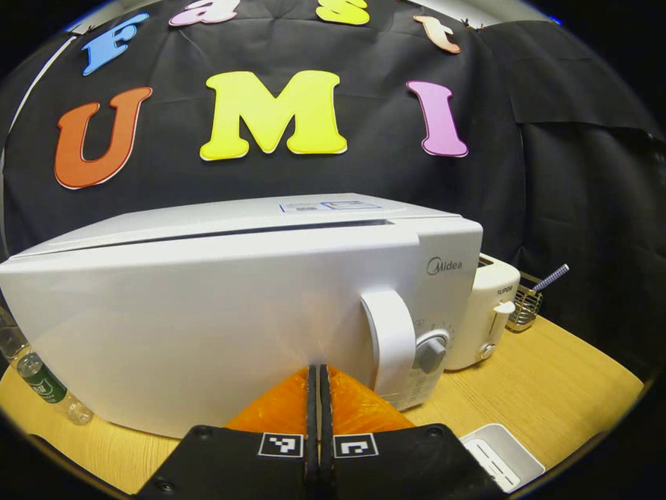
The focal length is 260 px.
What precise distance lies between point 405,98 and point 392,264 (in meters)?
0.696

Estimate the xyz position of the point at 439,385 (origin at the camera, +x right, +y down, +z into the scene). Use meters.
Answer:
(0.137, 0.192, 0.256)

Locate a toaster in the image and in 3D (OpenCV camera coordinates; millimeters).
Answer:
[481,309], at (164, 72, 238)

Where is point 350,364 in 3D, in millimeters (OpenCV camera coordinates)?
(11, 81, 143)

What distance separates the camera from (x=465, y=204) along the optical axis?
660 millimetres

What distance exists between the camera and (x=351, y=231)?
12.8cm

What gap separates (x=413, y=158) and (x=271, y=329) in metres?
0.643

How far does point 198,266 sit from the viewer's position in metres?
0.103

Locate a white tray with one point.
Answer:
(503, 456)

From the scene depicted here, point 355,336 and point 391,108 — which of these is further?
point 391,108

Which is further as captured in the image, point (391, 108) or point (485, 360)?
point (391, 108)

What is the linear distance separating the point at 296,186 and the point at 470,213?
50.0cm

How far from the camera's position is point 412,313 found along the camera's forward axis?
15.5 centimetres

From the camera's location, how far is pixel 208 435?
5.5cm

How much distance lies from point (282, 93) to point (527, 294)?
69.3cm

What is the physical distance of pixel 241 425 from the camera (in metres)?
0.072

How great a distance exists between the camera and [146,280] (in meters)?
0.097

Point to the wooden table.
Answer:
(532,381)

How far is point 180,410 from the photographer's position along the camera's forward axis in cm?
12.2

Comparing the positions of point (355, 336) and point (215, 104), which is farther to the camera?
point (215, 104)
